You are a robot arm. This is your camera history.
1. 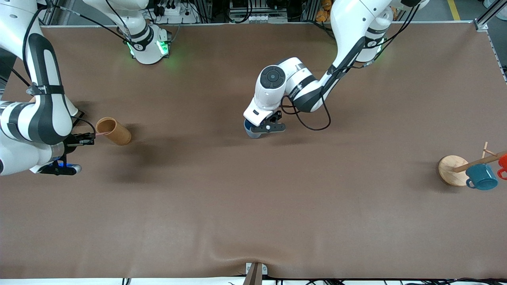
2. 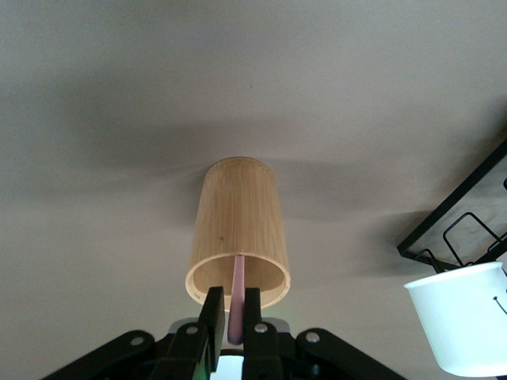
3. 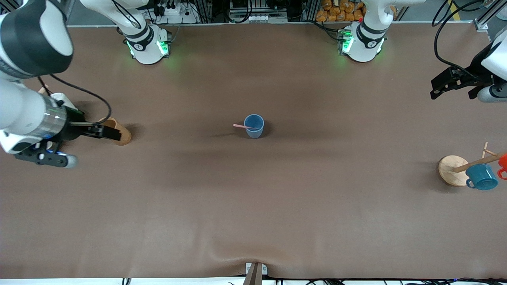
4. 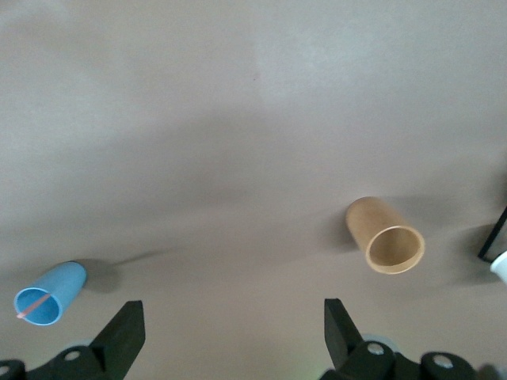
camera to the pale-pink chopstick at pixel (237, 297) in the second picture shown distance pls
155 mm
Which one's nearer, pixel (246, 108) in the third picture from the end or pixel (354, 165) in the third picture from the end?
pixel (246, 108) in the third picture from the end
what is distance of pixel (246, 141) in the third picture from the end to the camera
303 mm
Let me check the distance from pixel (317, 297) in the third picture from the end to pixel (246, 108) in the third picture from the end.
330 mm
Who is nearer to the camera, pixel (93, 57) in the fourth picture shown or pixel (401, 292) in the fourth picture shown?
pixel (93, 57) in the fourth picture shown
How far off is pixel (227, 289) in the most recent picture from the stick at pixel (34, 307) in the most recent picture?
342 mm
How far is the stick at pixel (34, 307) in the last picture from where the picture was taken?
530 mm
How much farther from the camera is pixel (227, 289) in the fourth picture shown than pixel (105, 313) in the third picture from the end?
125 mm
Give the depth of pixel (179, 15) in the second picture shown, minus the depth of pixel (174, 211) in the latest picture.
-335 mm
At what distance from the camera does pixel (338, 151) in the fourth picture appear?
524 mm
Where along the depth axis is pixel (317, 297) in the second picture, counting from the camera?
480 mm
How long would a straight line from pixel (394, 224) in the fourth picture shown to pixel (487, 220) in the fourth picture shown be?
260 mm
